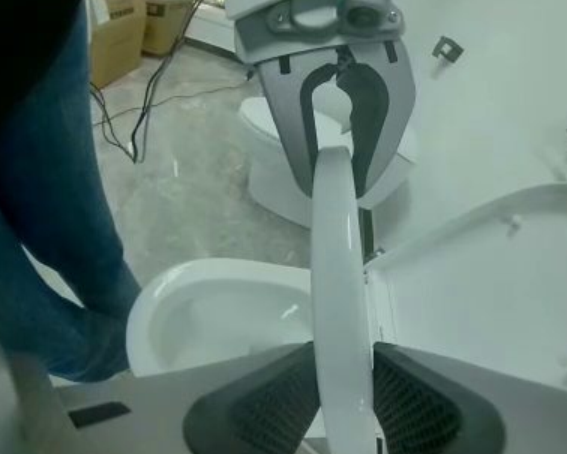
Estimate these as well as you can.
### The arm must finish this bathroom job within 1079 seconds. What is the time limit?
The time limit is 1079 seconds.

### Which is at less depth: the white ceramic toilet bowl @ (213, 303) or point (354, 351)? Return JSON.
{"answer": "point (354, 351)"}

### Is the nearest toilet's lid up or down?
Up

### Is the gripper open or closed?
Closed on a white curved piece

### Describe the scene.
A gripper holds a long white curved piece above a white toilet bowl, with another white toilet behind it. Someone in blue jeans stands on the left. Cardboard boxes and dark cables are on the grey floor in the background.

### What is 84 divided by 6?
84 divided by 6 is 14.

